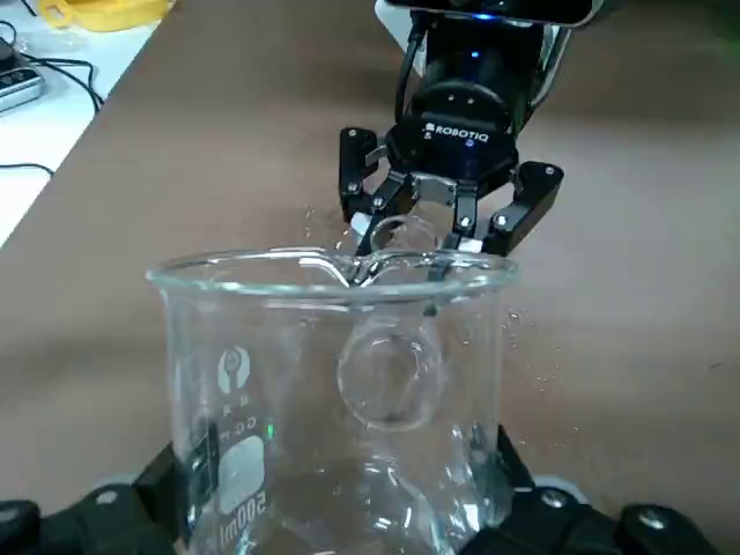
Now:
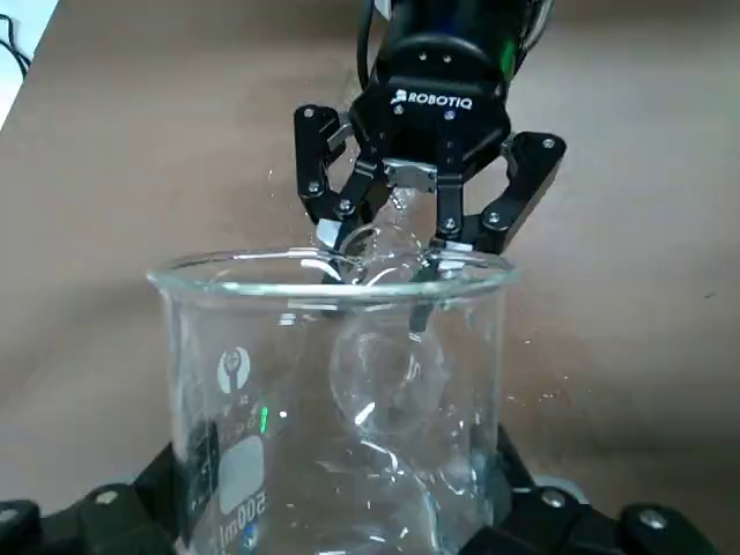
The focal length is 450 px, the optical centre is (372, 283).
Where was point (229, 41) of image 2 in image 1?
[280, 101]
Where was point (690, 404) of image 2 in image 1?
[700, 466]
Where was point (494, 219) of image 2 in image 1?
moved
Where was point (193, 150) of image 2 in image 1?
[238, 188]
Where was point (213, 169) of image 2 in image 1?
[255, 206]
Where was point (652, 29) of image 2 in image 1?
[658, 129]
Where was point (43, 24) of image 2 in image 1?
[120, 73]
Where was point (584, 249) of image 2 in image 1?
[596, 310]
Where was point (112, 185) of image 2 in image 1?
[160, 211]
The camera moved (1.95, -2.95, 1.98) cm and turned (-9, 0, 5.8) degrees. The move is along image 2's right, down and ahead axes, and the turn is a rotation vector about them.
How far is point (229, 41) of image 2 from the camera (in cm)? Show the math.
Match in image 1: (280, 101)
Lens distortion: small
Corrected for the turn = (280, 101) rotated by (9, 0, -5.8) degrees = (250, 24)
Disparity in x = 250 - 229 = 21 px
Pixels from centre = 250 - 372 = -122 px
Depth = (focal length · move right - pixels from centre · move ahead) / disparity = (450 · 1.95 - (-122) · 1.98) / 21 = (877.5 - (-241.56)) / 21 = 1119.06 / 21 = 53.3 cm
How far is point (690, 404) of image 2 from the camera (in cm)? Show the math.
Match in image 1: (700, 466)
Lens distortion: small
Corrected for the turn = (700, 466) rotated by (9, 0, -5.8) degrees = (698, 356)
Disparity in y = 356 - 404 = -48 px
Pixels from centre = 356 - 283 = 73 px
Depth = (focal length · move down - pixels from centre · move ahead) / disparity = (450 · (-2.95) - 73 · 1.98) / (-48) = (-1327.5 - 144.54) / (-48) = -1472.04 / (-48) = 30.7 cm
